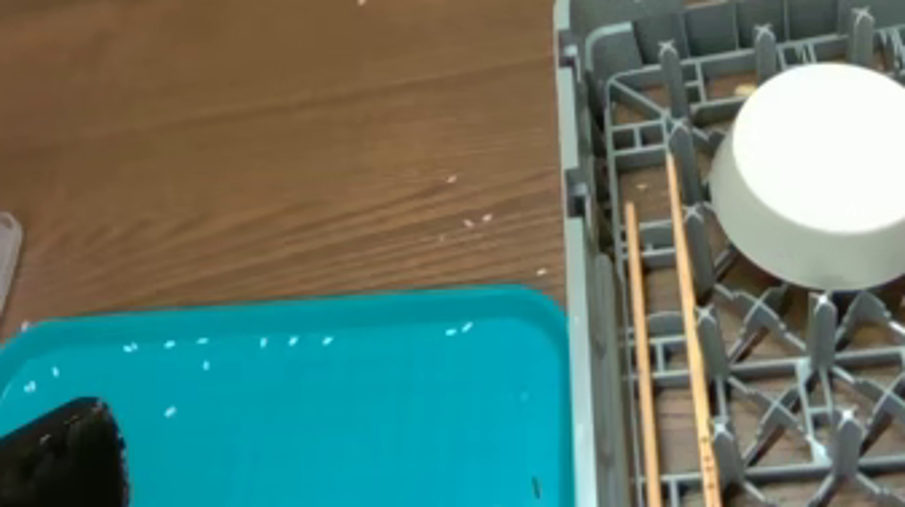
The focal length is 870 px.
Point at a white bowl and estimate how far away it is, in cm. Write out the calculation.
Location: (825, 175)
Edges: (827, 65), (827, 288)
Apparent size = 288 − 65 = 223 px
Actual size ≈ 11.1 cm
Distance from the camera = focal length × actual size ÷ apparent size = 870 × 11.1 ÷ 223 = 43.3 cm
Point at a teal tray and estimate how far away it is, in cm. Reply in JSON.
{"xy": [347, 438], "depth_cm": 49.9}
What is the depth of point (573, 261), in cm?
41.4
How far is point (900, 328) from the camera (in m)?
0.441
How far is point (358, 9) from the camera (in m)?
0.708
